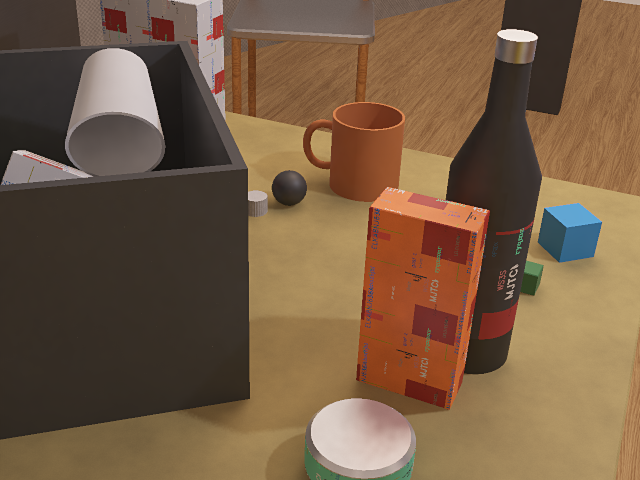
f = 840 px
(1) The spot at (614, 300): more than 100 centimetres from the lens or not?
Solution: nope
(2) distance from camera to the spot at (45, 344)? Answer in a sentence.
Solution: Looking through the camera, the spot at (45, 344) is about 63.5 centimetres away.
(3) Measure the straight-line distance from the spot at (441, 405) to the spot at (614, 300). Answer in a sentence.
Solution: As the crow flies, the spot at (441, 405) to the spot at (614, 300) is 26.4 centimetres.
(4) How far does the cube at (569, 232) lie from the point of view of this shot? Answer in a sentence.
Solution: From the look of it, the cube at (569, 232) is 91.0 centimetres from the camera.
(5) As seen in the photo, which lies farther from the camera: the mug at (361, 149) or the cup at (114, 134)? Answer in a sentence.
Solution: Between the mug at (361, 149) and the cup at (114, 134), the greater distance from the camera belongs to the mug.
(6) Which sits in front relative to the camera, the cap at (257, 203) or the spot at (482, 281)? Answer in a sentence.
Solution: Between the cap at (257, 203) and the spot at (482, 281), the one closer to the camera is the spot at (482, 281).
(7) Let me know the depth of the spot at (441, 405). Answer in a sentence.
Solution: Along the camera's viewing axis, the spot at (441, 405) is 71.8 centimetres out.
